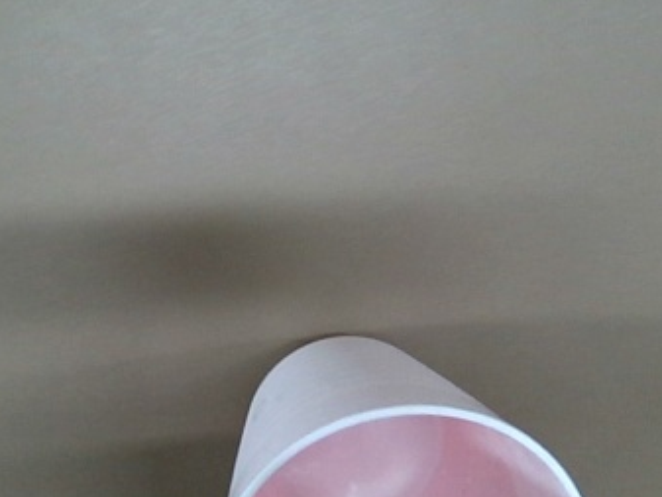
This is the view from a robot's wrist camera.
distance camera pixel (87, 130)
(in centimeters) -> That's 20.6 centimeters.
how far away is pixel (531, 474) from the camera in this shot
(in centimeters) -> Roughly 16.6 centimeters.
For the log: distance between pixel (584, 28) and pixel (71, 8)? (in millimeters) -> It's about 141 millimeters.
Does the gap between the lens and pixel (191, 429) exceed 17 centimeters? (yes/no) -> Yes.
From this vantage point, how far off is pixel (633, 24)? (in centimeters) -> Close to 22.1 centimeters.
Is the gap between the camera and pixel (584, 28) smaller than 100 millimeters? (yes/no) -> No.
